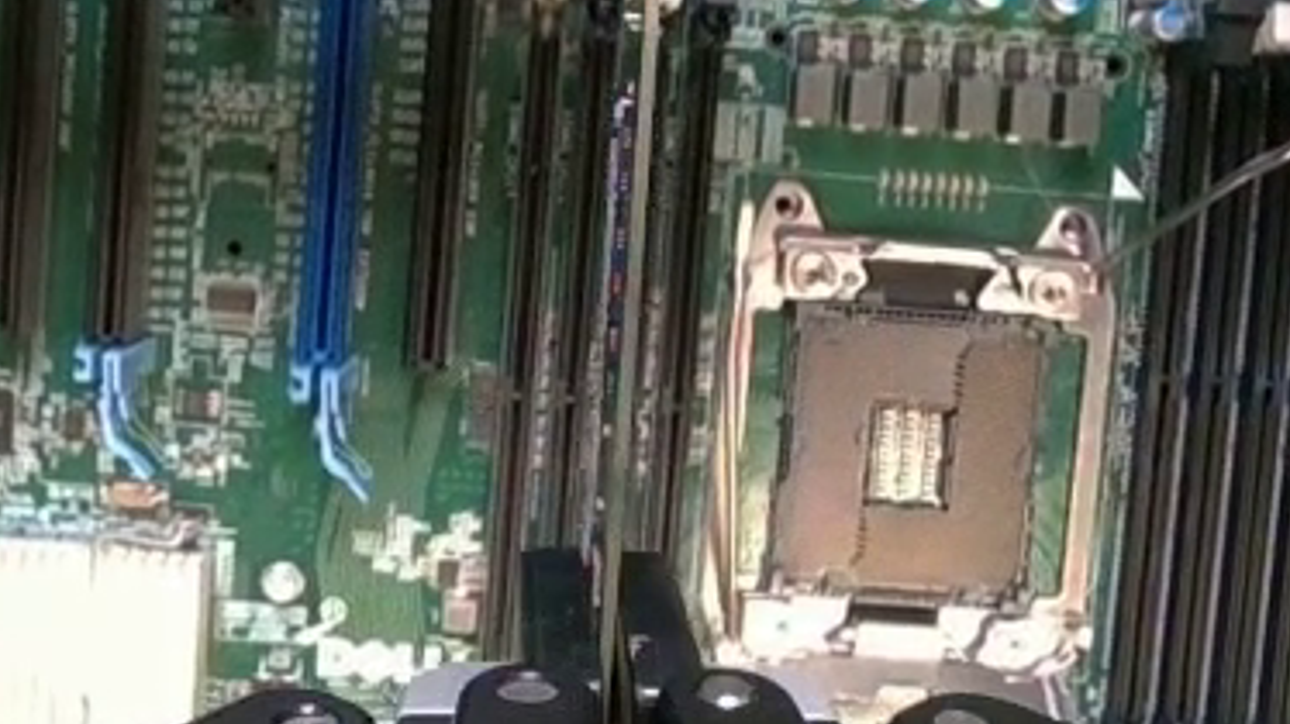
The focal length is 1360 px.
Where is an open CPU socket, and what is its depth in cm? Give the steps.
Location: (908, 436)
Endpoints: (777, 456), (1101, 479)
Size in pixels = √((1101 - 777)² + (479 - 456)²) = 325 px
Actual size ≈ 6.4 cm
Depth = focal length × actual size / size in pixels = 1360 × 6.4 / 325 = 26.8 cm
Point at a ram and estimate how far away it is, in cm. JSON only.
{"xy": [639, 246], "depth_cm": 25.8}
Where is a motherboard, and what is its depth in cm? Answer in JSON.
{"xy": [215, 225], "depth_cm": 26.8}
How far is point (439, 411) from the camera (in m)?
0.27
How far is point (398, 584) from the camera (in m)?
0.27
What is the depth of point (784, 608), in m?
0.27
